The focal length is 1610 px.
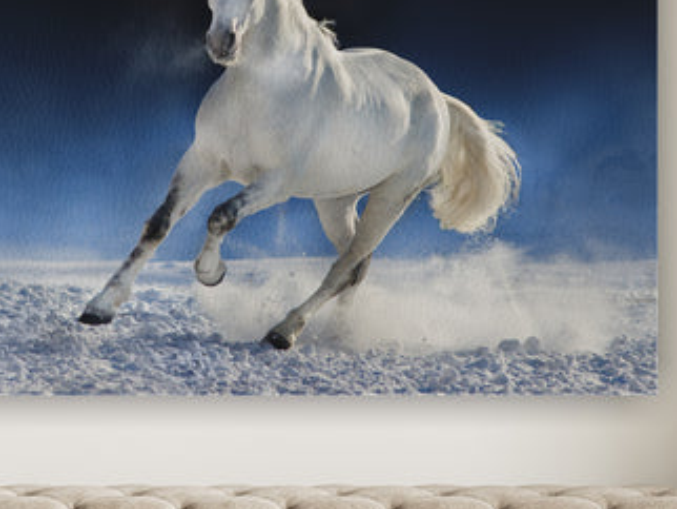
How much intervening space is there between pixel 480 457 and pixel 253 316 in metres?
0.71

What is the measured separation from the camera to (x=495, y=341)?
4.29 m

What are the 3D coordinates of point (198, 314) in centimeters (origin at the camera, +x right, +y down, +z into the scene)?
(-37, 16, 429)

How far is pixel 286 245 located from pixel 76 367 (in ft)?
2.13

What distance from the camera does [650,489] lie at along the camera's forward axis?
4.10 m

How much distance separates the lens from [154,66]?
4.34m

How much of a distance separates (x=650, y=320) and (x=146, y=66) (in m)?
1.51

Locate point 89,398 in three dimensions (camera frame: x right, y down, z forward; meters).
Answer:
(-0.66, 0.38, 4.26)

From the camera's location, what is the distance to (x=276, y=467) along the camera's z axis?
4263 millimetres

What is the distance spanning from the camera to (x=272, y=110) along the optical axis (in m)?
4.34

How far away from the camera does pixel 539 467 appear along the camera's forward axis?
14.0 feet

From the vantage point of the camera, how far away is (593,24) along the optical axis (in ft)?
14.4

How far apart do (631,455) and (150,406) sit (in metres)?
1.29

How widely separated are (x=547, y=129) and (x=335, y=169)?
577 mm

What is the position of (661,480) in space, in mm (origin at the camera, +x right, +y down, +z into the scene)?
(862, 604, 4294)

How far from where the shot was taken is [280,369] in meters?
4.28

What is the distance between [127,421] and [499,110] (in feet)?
4.26

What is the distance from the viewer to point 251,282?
4.31 meters
